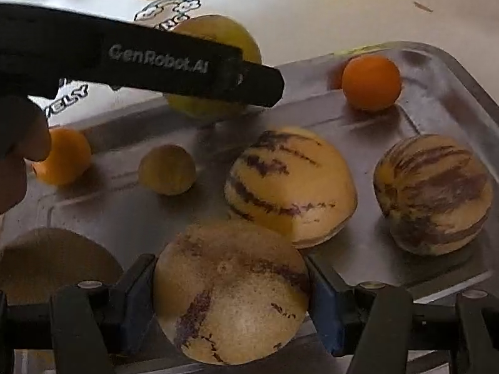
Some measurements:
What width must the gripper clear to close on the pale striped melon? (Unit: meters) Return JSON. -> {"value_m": 0.039}
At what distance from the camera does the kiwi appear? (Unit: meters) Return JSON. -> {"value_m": 0.174}
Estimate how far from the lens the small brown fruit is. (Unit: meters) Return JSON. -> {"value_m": 0.235}
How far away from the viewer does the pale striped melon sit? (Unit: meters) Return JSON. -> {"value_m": 0.112}
